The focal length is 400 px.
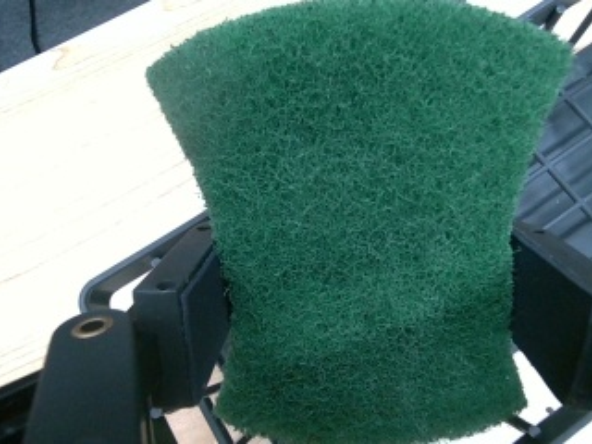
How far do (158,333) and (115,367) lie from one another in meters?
0.012

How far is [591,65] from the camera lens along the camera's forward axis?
6.72 inches

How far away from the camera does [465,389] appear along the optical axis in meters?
0.071

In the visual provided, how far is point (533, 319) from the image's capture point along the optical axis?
0.245 feet

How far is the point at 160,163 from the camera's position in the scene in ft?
0.746

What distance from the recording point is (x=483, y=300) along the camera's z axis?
0.232ft

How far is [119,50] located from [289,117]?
23.4 cm

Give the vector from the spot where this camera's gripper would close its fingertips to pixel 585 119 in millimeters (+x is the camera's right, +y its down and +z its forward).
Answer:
(102, -50, 45)

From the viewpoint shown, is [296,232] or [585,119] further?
[585,119]

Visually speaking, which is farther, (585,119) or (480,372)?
(585,119)

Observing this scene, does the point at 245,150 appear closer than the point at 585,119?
Yes

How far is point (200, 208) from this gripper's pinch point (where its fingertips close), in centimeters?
12.6

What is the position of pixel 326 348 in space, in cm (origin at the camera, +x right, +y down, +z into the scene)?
(0.5, 2.2, 7.0)

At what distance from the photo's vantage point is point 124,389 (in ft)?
0.172

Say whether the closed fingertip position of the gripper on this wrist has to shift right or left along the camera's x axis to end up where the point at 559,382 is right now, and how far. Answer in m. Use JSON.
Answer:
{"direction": "right", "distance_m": 0.029}

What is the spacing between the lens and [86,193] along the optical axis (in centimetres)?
22.8

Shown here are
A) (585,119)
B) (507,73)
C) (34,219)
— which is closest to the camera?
(507,73)

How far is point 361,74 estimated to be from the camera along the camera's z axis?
0.058m

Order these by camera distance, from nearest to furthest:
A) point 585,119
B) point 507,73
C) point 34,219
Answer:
point 507,73, point 585,119, point 34,219

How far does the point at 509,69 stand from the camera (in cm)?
5.8

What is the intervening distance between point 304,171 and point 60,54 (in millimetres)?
258

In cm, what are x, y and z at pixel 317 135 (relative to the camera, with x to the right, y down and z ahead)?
(0.3, -1.3, 6.2)

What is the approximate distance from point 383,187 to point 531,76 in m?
0.028

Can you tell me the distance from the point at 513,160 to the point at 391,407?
0.048 metres

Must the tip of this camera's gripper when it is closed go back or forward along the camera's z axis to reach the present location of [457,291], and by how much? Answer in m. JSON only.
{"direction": "back", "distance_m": 0.043}

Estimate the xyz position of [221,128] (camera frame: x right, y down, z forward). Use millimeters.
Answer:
(-12, -15, 64)

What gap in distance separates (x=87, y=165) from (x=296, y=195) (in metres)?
0.205
